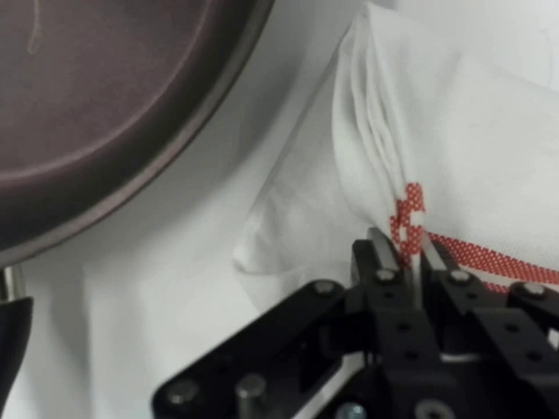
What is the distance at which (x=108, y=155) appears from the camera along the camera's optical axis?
8.21 inches

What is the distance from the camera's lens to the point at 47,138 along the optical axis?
0.217 meters

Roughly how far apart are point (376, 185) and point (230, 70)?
0.218ft

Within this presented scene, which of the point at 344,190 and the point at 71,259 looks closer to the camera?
the point at 344,190

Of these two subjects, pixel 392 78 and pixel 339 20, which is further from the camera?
pixel 339 20

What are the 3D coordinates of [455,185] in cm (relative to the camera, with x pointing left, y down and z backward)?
(-6.9, -0.9, -16.4)

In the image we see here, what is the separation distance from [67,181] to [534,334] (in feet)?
0.654

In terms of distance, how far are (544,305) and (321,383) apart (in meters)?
0.065

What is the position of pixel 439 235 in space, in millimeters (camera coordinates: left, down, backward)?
(-63, 10, -164)

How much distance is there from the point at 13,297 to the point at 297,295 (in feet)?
0.425

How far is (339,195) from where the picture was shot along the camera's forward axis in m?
0.174

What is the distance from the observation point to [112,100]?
213 mm

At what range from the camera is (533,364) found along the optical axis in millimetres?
83

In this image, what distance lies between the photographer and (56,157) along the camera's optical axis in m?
0.217

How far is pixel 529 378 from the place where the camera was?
0.079 metres

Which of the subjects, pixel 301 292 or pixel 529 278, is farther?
pixel 529 278

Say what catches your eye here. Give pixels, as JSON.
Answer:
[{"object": "striped towel", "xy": [480, 157]}]

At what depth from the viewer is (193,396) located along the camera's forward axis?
8.3 centimetres
